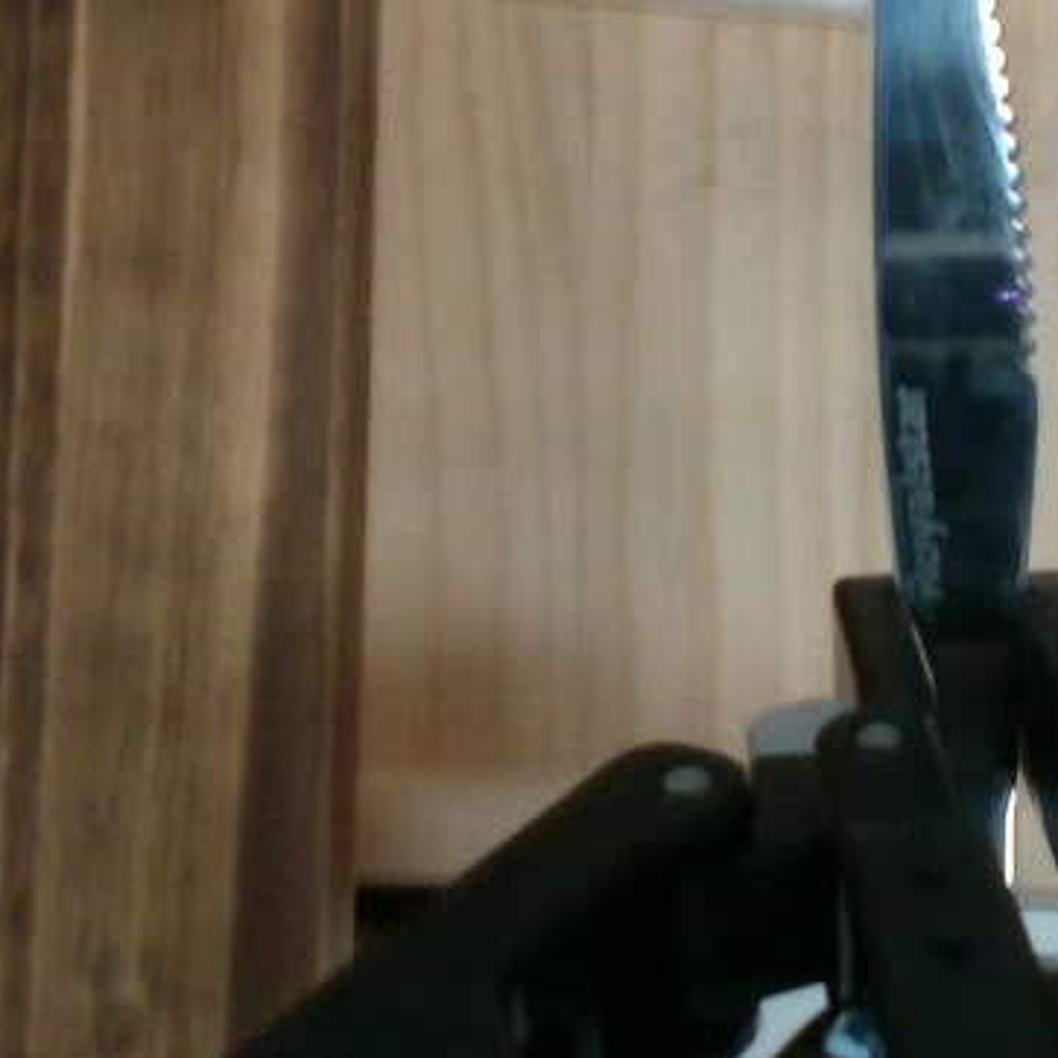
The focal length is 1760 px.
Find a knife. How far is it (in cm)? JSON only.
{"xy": [951, 261], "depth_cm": 17.7}
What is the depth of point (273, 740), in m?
0.293
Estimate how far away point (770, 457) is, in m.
0.394
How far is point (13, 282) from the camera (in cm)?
30.4
